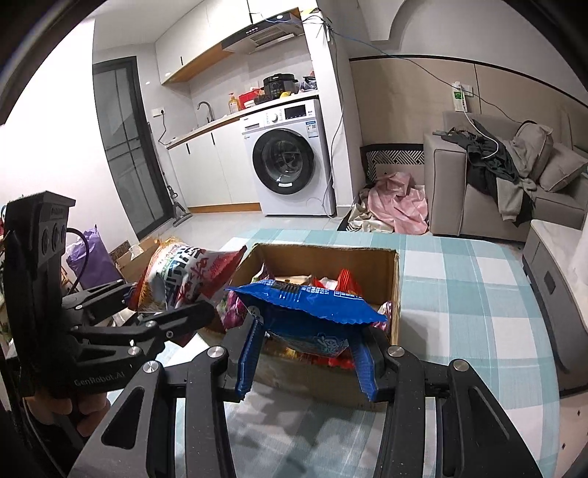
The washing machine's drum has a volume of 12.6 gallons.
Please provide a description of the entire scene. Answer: In the foreground, black robotic grippers hold shiny packets near an open cardboard box containing further colourful packets, which rests on a checked surface. Behind it are a white front-loading washing machine, white cabinets and a counter. A grey sofa with cushions and clothing on it stands to the right.
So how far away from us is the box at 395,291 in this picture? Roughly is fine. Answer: 23 centimeters.
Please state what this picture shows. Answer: The picture shows robotic grippers handling shiny packets at an open cardboard box on a checked surface in a living space.
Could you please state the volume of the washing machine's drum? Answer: 12.6 gallons.
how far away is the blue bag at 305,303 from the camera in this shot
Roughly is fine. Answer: 9 centimeters.
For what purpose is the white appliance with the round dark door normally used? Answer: It is normally used for washing clothes and other laundry.
